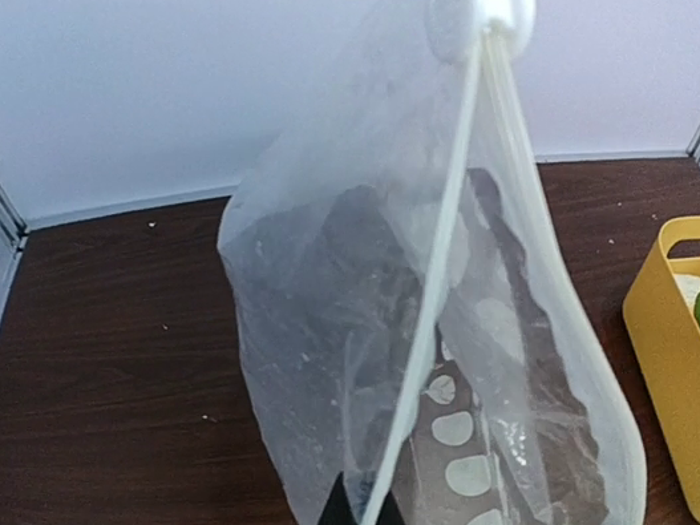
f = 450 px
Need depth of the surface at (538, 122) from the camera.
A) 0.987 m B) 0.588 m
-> B)
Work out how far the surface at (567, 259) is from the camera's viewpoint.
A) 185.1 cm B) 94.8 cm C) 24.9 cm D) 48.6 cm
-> D)
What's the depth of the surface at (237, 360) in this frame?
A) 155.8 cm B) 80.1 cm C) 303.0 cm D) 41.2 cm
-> D)
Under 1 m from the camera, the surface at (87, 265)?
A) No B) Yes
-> B)
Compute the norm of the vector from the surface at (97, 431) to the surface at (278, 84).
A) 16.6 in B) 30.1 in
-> A)
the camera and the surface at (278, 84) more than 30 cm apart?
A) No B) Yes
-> B)
